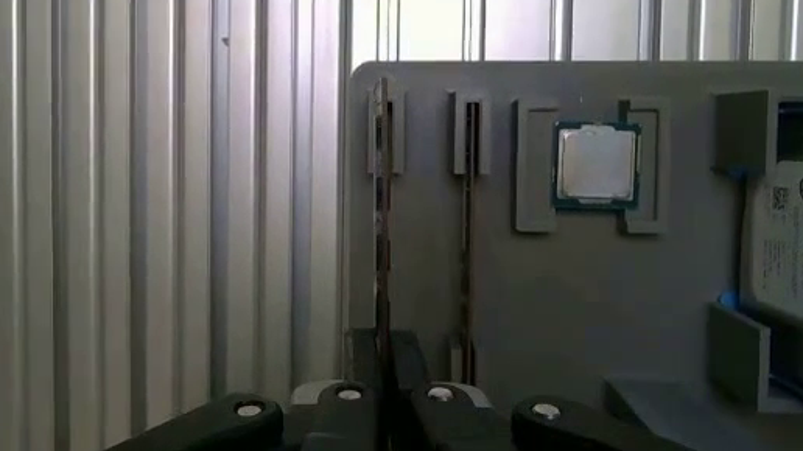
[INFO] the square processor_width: 0.034 m
